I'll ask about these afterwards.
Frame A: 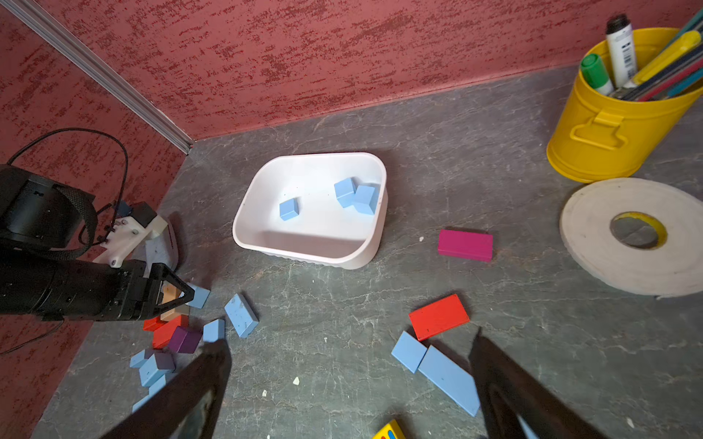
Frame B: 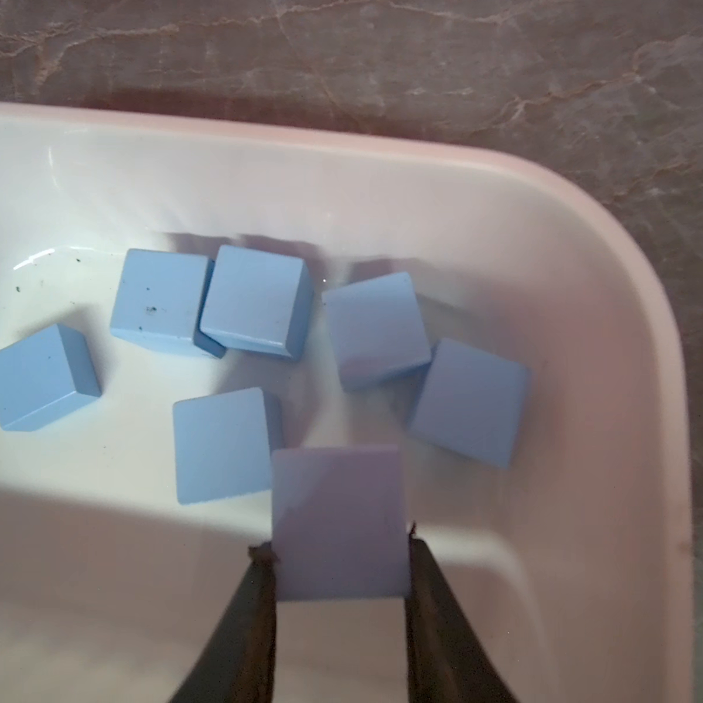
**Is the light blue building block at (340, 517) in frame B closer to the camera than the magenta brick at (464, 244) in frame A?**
Yes

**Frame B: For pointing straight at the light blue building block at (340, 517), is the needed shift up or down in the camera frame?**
Up

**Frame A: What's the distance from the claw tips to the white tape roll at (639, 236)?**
About 0.351 m

